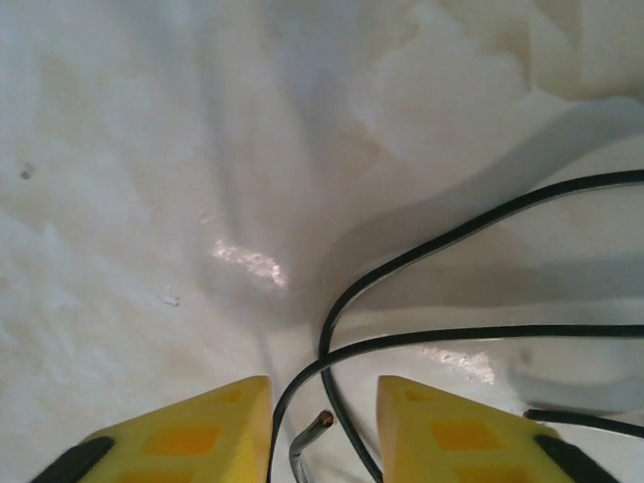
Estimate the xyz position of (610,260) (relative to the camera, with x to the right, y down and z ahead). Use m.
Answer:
(0.066, 0.003, 0.090)

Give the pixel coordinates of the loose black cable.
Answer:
(503, 330)

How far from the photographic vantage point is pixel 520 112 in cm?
8.5

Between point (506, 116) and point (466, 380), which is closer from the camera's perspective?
point (506, 116)

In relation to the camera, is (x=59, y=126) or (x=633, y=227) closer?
(x=633, y=227)

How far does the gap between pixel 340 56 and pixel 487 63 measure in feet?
0.104

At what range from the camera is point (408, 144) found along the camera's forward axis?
0.092m

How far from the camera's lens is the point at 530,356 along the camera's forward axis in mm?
101

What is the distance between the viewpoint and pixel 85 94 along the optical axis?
0.348 ft

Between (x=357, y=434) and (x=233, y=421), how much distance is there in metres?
0.062

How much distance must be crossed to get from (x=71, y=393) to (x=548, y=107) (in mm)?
174

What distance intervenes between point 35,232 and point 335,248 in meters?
0.097

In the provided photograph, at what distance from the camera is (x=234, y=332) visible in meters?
0.119

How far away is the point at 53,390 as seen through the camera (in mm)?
145

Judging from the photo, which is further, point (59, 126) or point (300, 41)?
point (59, 126)

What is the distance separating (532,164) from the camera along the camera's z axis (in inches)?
3.43

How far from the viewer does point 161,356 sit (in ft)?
0.421

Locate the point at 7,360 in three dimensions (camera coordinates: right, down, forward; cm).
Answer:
(-11.7, 4.3, 14.6)
